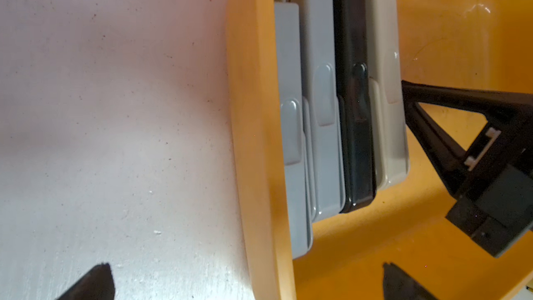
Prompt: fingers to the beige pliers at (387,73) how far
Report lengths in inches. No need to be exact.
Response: Measured at the fingertips, my distance to the beige pliers at (387,73) is 6 in.

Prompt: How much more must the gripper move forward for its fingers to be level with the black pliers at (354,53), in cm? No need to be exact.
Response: Counting only the direction the gripper points, the black pliers at (354,53) is ahead of the jaw tips by 11 cm.

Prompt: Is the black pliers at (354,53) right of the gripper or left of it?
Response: The black pliers at (354,53) lies to the gripper's right.

